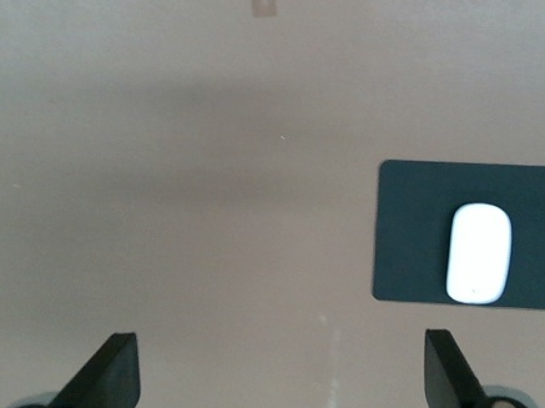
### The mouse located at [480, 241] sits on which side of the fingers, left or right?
For the mouse located at [480, 241], it's right.

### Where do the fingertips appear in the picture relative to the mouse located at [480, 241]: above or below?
In the picture, the fingertips are below the mouse located at [480, 241].

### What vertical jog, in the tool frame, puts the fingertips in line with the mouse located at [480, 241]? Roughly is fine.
It's 5cm down in the gripper's frame.

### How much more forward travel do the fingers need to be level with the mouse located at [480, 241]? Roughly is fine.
The mouse located at [480, 241]: 33cm.

